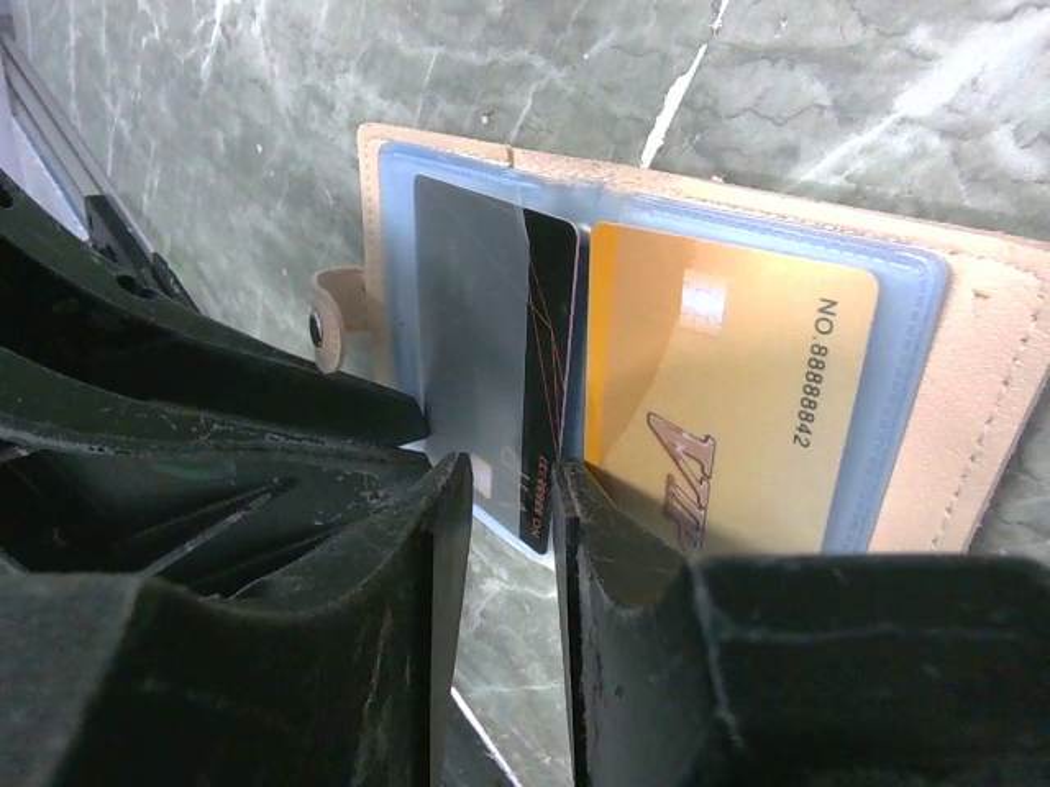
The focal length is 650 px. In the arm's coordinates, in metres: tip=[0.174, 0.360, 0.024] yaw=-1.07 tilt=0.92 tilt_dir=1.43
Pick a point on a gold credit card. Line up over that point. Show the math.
Gold credit card: at (727, 348)
Where the gripper would land: (543, 453)
Error right in the picture ≈ 0.044 m
Error up in the picture ≈ 0.036 m
Picture right, in the arm's axes = (cos(yaw), sin(yaw)) = (cos(-1.07), sin(-1.07)) = (0.480, -0.877)
Picture up, in the arm's axes = (-sin(yaw), cos(yaw)) = (0.877, 0.480)
Move = error right × picture right + error up × picture up = 0.044 × (0.480, -0.877) + 0.036 × (0.877, 0.480) = (0.053, -0.021) m
Goal = tip + move = (0.174, 0.360) + (0.053, -0.021) = (0.227, 0.339) m
Distance to move = √(0.053² + (-0.021)²) = 0.057 m
Lined up before moving (within 0.02 m)? 0.057 ≥ 0.02, so no
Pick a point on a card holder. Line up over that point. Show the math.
Card holder: at (913, 274)
Where the gripper would land: (543, 453)
Error right in the picture ≈ 0.069 m
Error up in the picture ≈ 0.053 m
Picture right, in the arm's axes = (cos(yaw), sin(yaw)) = (cos(-1.07), sin(-1.07)) = (0.480, -0.877)
Picture up, in the arm's axes = (-sin(yaw), cos(yaw)) = (0.877, 0.480)
Move = error right × picture right + error up × picture up = 0.069 × (0.480, -0.877) + 0.053 × (0.877, 0.480) = (0.080, -0.035) m
Goal = tip + move = (0.174, 0.360) + (0.080, -0.035) = (0.254, 0.325) m
Distance to move = √(0.080² + (-0.035)²) = 0.087 m
Lined up before moving (within 0.02 m)? 0.087 ≥ 0.02, so no
